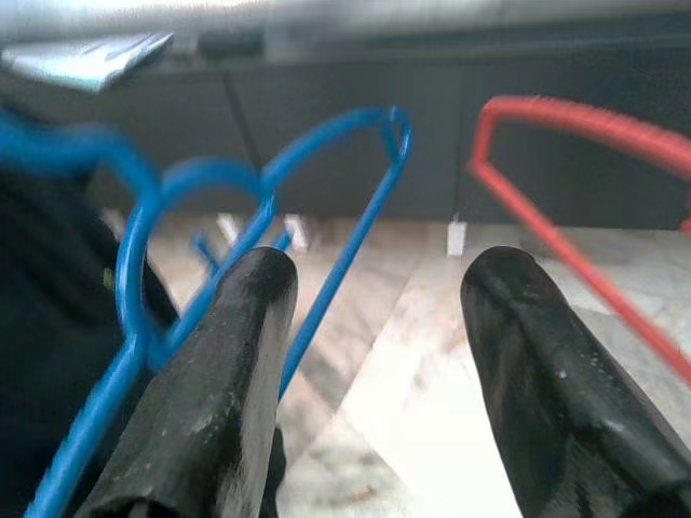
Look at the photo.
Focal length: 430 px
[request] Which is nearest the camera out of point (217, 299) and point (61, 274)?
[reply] Point (217, 299)
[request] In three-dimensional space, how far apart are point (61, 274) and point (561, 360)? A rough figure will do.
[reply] 12 in
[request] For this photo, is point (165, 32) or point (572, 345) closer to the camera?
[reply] Point (572, 345)
